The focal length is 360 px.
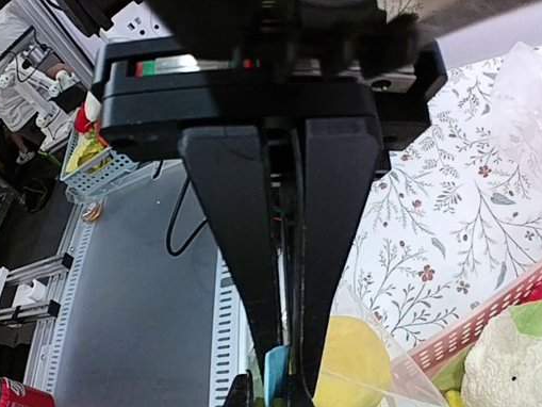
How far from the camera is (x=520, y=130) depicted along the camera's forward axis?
1.394ft

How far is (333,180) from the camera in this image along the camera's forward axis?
8.4cm

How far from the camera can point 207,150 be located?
8.1 centimetres

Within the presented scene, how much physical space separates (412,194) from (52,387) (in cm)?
66.2

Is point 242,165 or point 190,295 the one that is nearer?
point 242,165

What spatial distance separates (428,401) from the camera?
0.491 ft

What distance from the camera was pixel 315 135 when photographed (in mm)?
82

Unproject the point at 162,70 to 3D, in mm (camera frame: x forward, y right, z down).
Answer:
(85, -27, -34)

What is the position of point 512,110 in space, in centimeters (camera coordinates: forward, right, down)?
(44.9, 36.2, -13.8)

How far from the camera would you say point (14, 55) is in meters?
0.640

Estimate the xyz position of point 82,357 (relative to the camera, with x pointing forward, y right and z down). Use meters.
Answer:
(0.518, -0.316, 0.260)

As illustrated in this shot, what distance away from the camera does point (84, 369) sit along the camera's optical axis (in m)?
0.501

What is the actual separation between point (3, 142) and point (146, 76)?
399.9 cm

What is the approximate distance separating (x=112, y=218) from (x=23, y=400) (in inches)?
15.96

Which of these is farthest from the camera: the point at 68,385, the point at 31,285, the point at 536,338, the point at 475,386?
the point at 31,285

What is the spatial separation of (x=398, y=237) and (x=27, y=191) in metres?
3.376

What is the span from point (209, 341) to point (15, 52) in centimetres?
74.0

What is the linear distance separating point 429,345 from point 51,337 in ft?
2.143

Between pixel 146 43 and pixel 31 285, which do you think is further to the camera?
pixel 31 285

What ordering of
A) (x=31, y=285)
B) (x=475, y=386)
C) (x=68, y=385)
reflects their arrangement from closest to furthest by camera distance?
(x=475, y=386) < (x=68, y=385) < (x=31, y=285)

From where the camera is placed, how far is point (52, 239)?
224.6cm

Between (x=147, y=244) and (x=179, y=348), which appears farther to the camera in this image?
(x=147, y=244)

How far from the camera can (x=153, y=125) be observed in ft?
0.274
